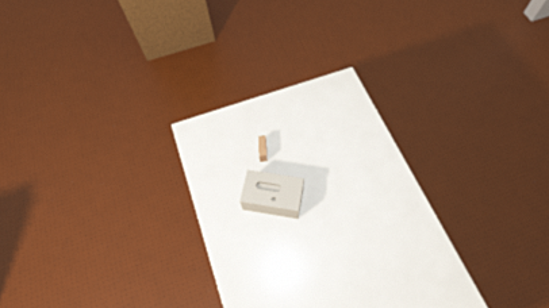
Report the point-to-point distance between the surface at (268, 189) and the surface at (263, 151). around 118 millimeters
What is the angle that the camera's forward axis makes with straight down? around 27°
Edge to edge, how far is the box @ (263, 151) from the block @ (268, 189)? around 55 millimeters
